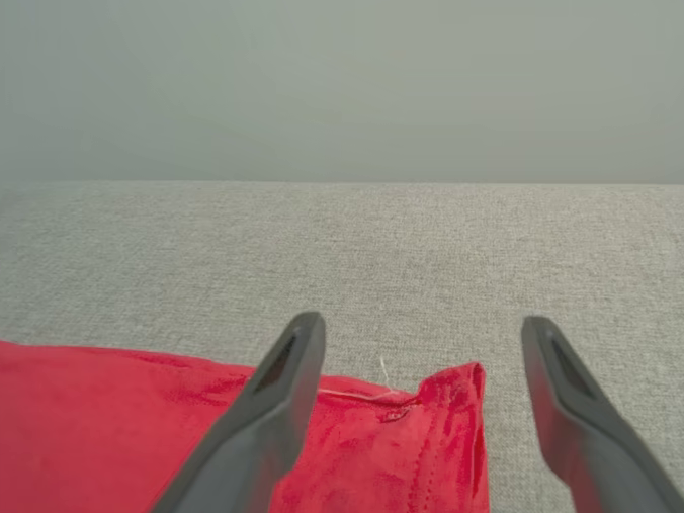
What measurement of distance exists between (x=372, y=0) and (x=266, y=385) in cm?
43.2

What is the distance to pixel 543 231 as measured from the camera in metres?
0.261

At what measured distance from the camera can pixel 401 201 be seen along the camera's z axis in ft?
1.020

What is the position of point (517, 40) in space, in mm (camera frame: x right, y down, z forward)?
(152, -188, 425)

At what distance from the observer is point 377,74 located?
481 millimetres

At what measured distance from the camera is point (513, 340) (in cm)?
19.6

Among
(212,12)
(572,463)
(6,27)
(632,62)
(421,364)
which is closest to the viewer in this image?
(572,463)

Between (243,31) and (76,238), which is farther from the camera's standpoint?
(243,31)

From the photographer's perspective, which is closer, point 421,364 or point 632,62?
point 421,364

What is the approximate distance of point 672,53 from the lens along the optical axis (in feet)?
1.286

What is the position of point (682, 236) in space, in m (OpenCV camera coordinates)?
(0.179, -0.011, 0.243)

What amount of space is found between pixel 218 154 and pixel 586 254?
46.0 centimetres

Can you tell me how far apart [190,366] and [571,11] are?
1.317 feet

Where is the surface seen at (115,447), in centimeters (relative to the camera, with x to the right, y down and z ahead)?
(-7.8, 6.7, 17.9)

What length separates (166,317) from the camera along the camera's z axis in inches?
9.25

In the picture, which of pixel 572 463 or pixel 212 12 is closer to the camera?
pixel 572 463

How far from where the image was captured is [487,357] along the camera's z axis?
190mm

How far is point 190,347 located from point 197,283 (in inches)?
1.75

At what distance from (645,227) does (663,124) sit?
24.1 centimetres

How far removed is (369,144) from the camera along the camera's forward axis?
20.84 inches

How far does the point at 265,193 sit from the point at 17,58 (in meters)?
0.436

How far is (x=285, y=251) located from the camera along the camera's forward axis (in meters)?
0.271

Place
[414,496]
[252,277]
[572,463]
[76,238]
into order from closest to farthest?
[572,463] < [414,496] < [252,277] < [76,238]
